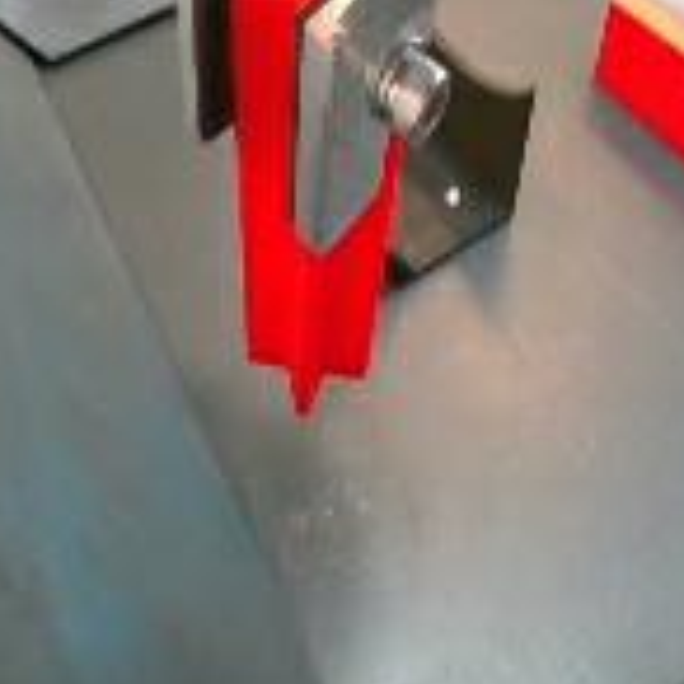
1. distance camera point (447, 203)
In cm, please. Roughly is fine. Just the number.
47
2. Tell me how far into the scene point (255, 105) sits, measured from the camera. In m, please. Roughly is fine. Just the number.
0.13
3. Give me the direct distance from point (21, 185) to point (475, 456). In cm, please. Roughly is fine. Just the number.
28
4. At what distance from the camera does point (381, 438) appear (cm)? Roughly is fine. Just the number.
40
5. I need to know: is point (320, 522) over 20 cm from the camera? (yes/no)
yes
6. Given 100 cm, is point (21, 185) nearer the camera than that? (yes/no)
yes
